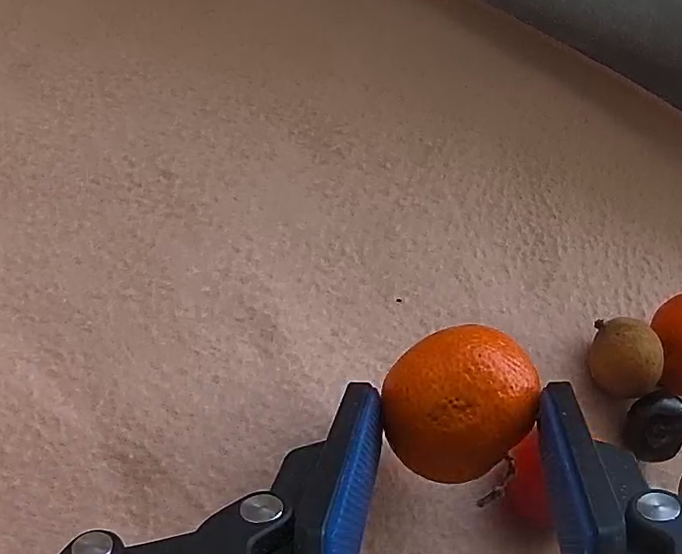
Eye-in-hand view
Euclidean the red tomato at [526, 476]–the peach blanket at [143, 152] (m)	0.14
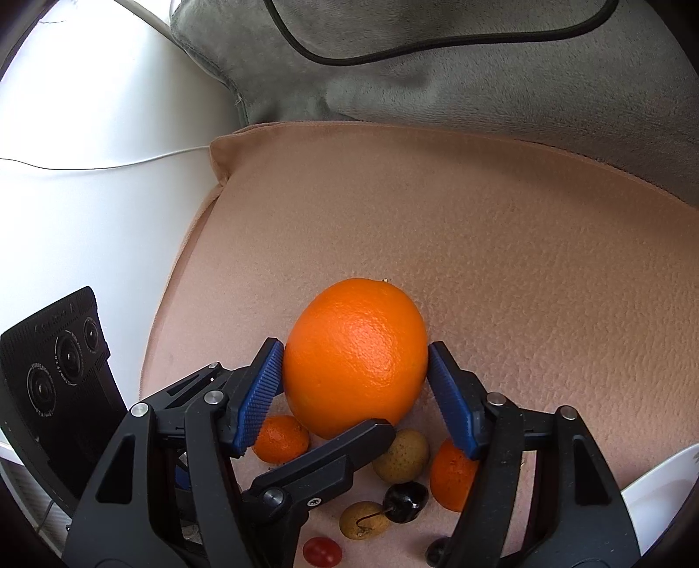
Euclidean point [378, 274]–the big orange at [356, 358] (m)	0.07
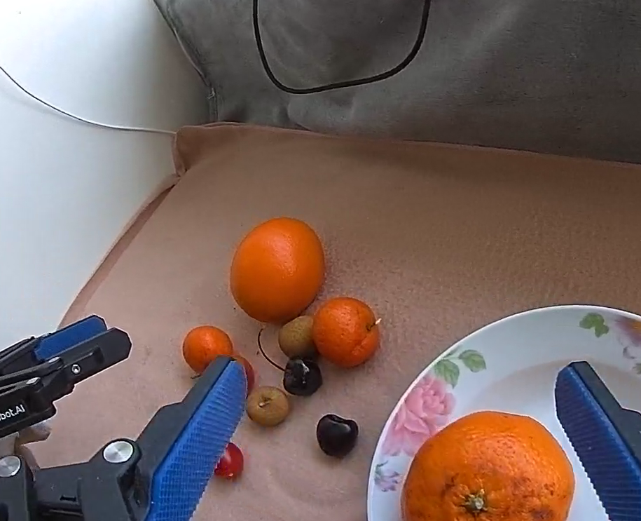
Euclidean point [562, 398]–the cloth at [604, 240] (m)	0.18
